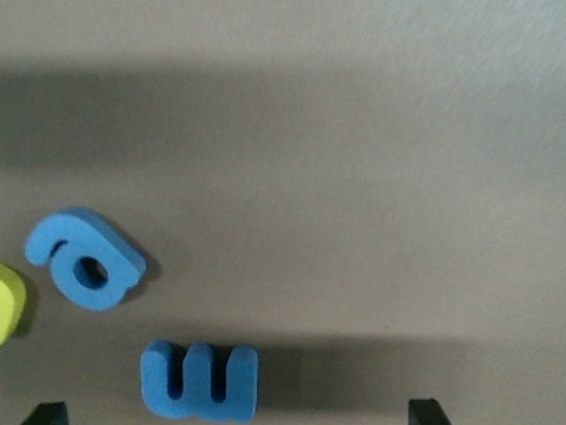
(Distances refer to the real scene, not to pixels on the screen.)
(1) Work out how far the spot at 407,324 is from the spot at 470,159.
Solution: 2.1 inches
(2) what's the real distance the spot at 394,400 to the spot at 401,280
Solution: 1.7 inches
(3) Under 4 inches from the camera, the spot at 401,280?
Solution: nope
(4) Tell me the distance between the camera and the spot at 407,324.
Solution: 7.1 inches
